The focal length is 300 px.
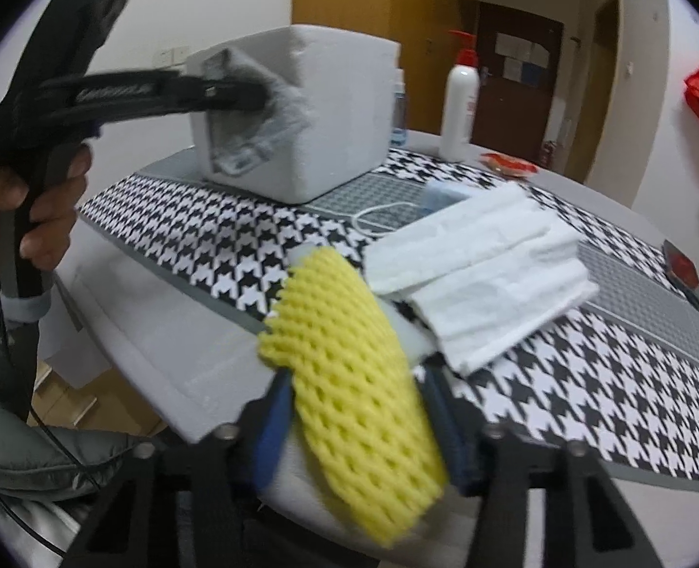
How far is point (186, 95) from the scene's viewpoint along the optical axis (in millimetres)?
105

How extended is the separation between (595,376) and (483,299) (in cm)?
9.5

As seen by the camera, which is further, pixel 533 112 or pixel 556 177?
pixel 533 112

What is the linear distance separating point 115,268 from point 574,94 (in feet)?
11.788

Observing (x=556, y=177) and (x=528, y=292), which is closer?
(x=528, y=292)

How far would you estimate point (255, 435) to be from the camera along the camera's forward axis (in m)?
0.075

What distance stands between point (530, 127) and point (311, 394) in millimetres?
3987

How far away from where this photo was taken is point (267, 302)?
0.171 m

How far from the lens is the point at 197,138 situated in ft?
0.934

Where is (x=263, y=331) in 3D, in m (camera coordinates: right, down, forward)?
(-0.046, 0.025, 0.154)

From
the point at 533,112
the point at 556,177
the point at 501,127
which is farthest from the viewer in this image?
the point at 501,127

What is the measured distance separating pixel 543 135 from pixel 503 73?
90.5 centimetres

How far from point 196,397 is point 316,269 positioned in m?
0.089

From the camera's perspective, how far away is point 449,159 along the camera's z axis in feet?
1.250

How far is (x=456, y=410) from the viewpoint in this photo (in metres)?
0.085

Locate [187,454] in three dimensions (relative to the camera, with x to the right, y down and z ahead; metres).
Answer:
(-0.047, 0.048, 0.066)

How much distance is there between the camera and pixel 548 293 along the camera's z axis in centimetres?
13.3

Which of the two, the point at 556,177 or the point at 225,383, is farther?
the point at 556,177

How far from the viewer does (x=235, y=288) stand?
18.0 centimetres

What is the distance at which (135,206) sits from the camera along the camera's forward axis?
0.946ft

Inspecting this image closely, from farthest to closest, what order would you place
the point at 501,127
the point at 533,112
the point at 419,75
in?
the point at 501,127 → the point at 533,112 → the point at 419,75

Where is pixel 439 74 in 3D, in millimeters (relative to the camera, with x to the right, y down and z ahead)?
(695, -1678, 1874)

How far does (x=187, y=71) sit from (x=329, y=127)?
0.617 ft
